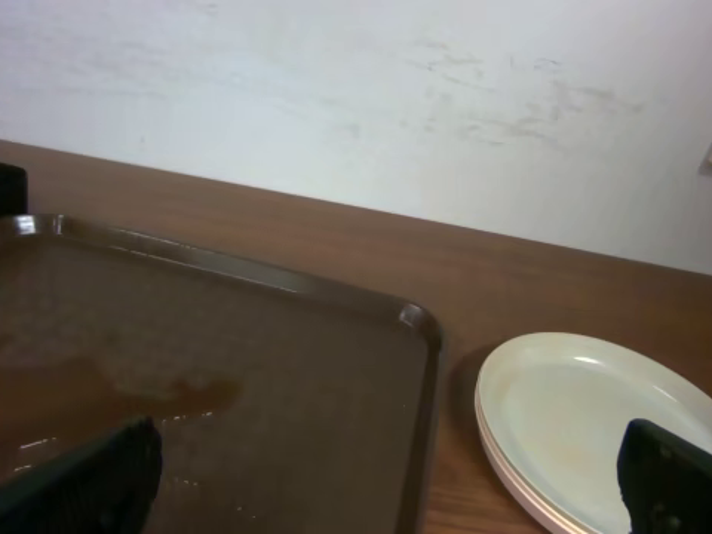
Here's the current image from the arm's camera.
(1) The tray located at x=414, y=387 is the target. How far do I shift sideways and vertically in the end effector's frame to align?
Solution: The gripper should go 1.8 centimeters to the right and 15.5 centimeters down.
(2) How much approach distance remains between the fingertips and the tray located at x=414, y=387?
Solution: Roughly 21.0 centimeters ahead of the tips.
